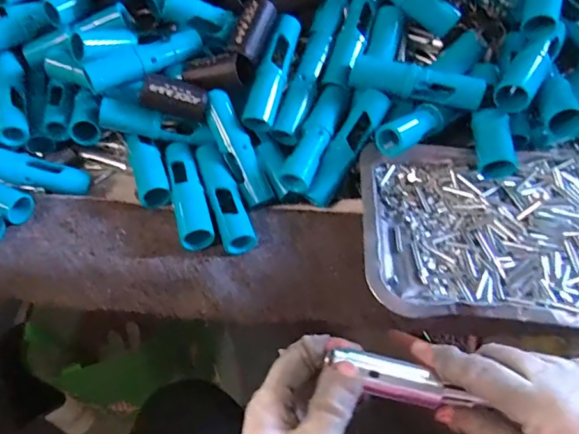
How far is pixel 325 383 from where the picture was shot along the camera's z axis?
0.277m

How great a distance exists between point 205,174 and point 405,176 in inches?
7.65

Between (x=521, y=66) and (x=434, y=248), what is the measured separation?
21.2cm

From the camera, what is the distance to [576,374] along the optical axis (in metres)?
0.271

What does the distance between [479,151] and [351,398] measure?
0.884 ft

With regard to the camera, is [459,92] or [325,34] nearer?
[459,92]

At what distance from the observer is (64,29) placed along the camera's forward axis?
0.478m

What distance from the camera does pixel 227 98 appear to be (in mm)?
454

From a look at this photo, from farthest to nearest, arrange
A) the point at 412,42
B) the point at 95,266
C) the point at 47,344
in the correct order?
the point at 47,344
the point at 412,42
the point at 95,266

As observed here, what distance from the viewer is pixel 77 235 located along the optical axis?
42.5 cm

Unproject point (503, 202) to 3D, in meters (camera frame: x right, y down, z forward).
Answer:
(0.186, -0.013, 0.426)

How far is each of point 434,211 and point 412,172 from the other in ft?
0.152

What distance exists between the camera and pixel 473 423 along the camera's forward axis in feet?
0.949

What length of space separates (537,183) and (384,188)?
5.19 inches

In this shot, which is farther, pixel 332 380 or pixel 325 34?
pixel 325 34

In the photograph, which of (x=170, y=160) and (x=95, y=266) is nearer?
(x=95, y=266)

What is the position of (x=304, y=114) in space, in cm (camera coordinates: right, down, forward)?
(1.4, -10.1, 45.8)

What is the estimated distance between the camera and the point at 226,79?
0.449 metres

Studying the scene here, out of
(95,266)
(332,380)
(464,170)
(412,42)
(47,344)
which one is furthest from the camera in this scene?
(47,344)

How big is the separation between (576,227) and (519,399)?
20.2 centimetres

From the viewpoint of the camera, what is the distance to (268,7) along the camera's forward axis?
460 millimetres

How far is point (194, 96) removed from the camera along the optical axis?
0.439 m

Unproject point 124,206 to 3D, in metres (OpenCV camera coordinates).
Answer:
(-0.164, -0.011, 0.450)
